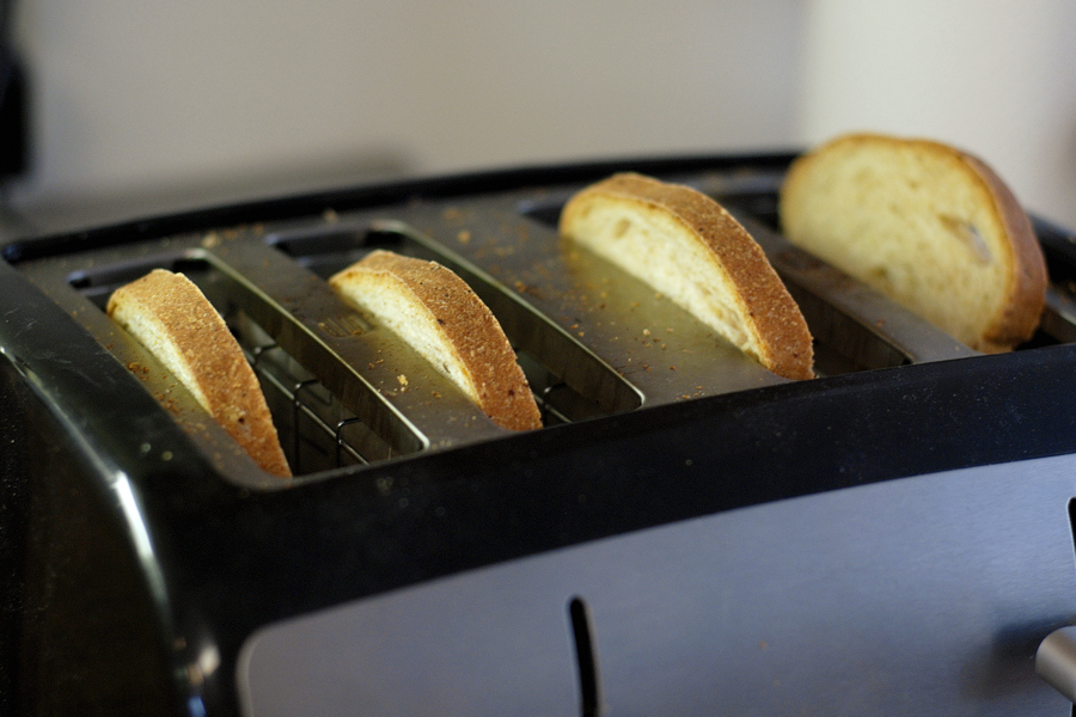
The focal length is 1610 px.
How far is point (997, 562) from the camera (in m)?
0.389
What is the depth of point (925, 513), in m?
0.382
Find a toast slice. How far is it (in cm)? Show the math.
Pixel: (921, 234)
Edges: (796, 160), (1043, 304)
Apparent span = sqrt((1043 - 796)**2 + (304 - 160)**2) = 286 px
Actual span ~ 8.5 cm
Distance = focal length * actual span / apparent span = 1610 * 8.5 / 286 = 47.8 cm
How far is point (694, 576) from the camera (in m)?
0.364
